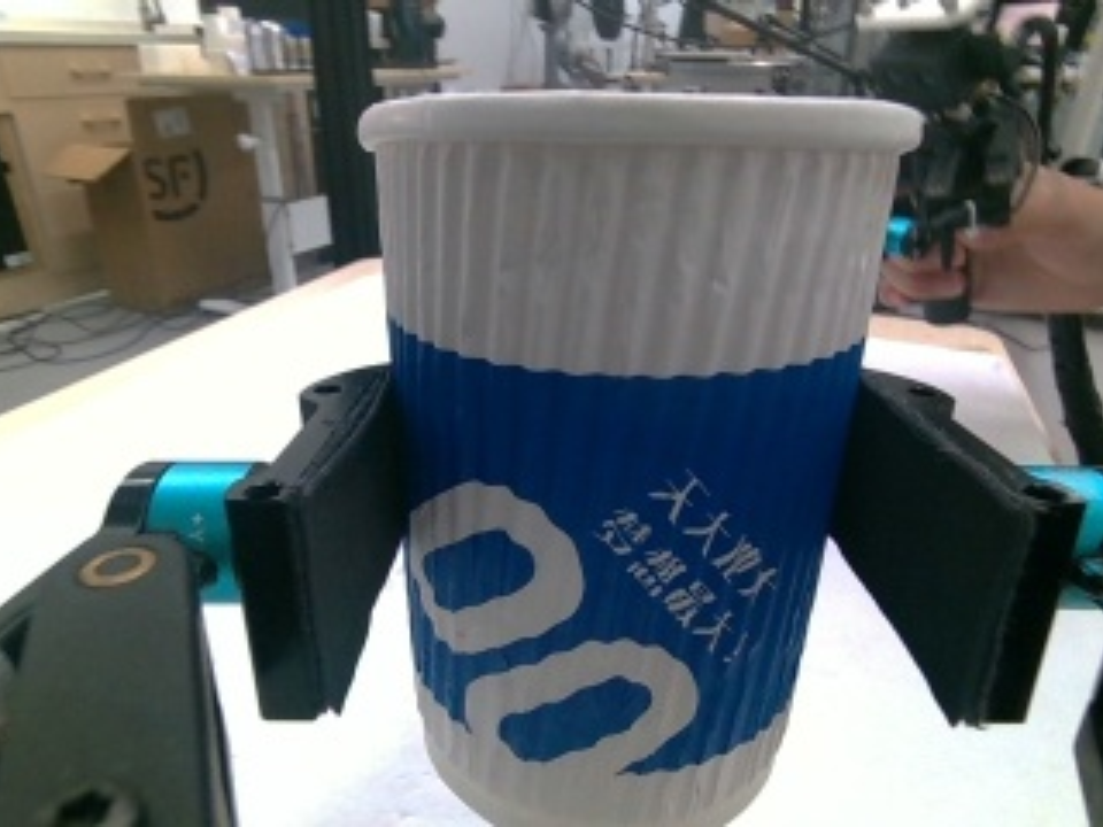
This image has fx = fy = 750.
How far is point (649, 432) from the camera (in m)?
0.075
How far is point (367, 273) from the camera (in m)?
0.693
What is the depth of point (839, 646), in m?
0.260
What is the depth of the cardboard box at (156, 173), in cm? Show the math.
Real size ≈ 61.1 cm
Opposite edges: (134, 102), (197, 299)
Size in the image = √((197 - 134)² + (299 - 102)²) = 207 px
Depth = focal length · real size / size in the image = 750 · 61.1 / 207 = 221.4 cm
